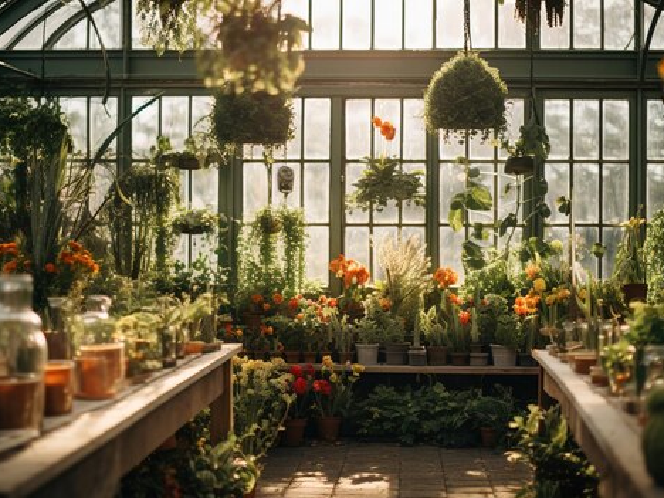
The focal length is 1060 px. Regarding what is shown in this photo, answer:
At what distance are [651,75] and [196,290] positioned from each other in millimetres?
3929

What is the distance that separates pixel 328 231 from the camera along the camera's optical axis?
8.43 metres

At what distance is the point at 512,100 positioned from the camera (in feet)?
27.4

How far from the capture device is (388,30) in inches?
337

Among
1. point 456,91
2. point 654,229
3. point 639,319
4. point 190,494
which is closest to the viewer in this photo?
point 639,319

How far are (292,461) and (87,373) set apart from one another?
367 centimetres

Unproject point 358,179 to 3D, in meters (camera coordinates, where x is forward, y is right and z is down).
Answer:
(8.11, 0.20, -0.53)

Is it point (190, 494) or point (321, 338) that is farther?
point (321, 338)

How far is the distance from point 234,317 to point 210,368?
3.25 m

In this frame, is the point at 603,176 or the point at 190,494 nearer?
the point at 190,494

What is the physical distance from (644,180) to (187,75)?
3.72 m

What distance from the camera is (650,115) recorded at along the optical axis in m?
8.27

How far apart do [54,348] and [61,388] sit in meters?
0.43

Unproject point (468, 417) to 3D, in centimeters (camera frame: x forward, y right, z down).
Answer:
(721, 94, 116)

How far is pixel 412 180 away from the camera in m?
7.87

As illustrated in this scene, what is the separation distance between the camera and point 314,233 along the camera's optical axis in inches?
332

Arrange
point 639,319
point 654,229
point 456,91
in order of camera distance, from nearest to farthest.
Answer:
point 639,319, point 456,91, point 654,229

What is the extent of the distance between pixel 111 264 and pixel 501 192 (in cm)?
305

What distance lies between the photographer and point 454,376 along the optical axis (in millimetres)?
7809

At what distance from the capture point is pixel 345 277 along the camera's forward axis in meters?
7.85

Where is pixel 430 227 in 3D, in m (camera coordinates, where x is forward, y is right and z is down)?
(8.32, 0.78, -0.17)

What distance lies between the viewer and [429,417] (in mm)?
7379

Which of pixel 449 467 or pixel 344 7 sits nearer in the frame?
pixel 449 467
